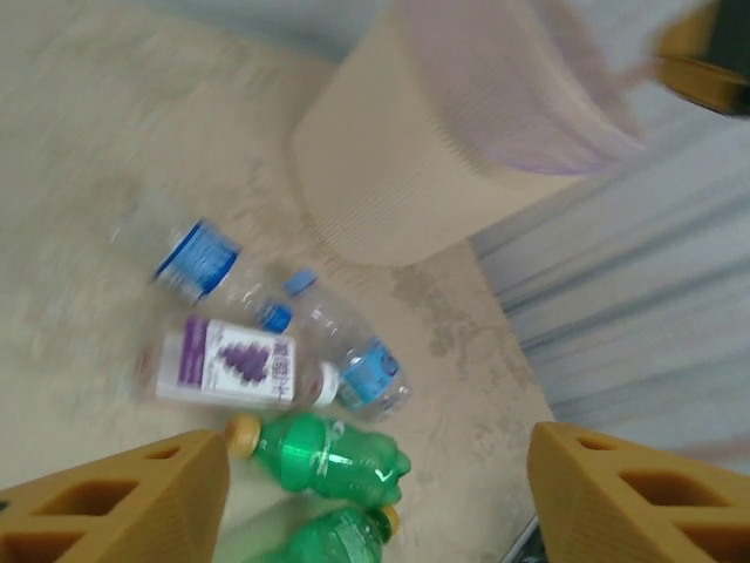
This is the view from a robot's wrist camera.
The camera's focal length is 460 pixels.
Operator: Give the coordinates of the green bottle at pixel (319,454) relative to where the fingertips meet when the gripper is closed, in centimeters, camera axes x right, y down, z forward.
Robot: [-3.9, 9.7, 24.8]
